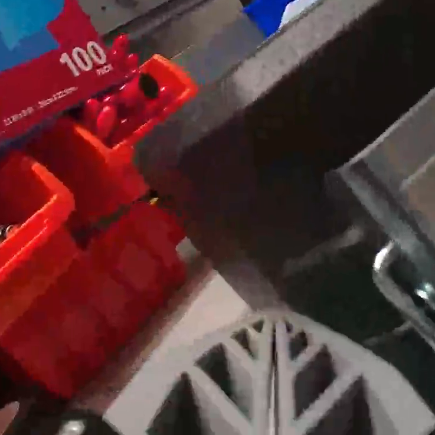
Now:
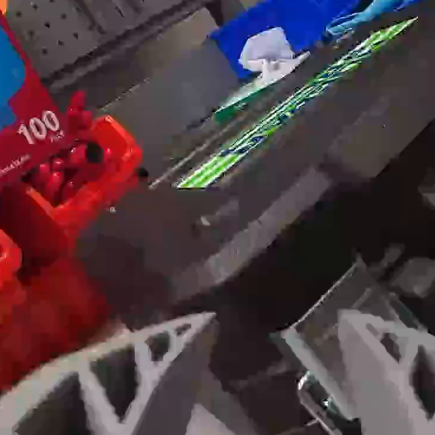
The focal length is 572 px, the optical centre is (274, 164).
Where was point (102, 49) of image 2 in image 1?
[132, 23]
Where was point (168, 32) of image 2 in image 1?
[198, 12]
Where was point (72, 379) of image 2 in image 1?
on the gripper
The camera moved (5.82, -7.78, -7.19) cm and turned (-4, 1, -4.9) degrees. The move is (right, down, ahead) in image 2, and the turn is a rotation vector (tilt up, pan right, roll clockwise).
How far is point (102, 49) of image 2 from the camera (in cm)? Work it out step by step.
Match in image 1: (132, 23)
Lens distortion: small
With the camera's turn undone = (132, 23) rotated by (4, -1, 4.9) degrees = (133, -33)
Parallax in y = -33 - 49 = -82 px
Pixels from centre = -33 - 164 = -197 px
Depth = (focal length * move down - pixels from centre * move ahead) / parallax = (572 * (-7.78) - (-197) * (-7.19)) / (-82) = (-4450.16 - 1416.43) / (-82) = -5866.59 / (-82) = 71.5 cm
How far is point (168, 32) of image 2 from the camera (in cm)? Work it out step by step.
Match in image 1: (198, 12)
Lens distortion: small
With the camera's turn undone = (198, 12) rotated by (4, -1, 4.9) degrees = (201, -39)
Parallax in y = -39 - 32 = -71 px
Pixels from centre = -39 - 164 = -203 px
Depth = (focal length * move down - pixels from centre * move ahead) / parallax = (572 * (-7.78) - (-203) * (-7.19)) / (-71) = (-4450.16 - 1459.57) / (-71) = -5909.73 / (-71) = 83.2 cm
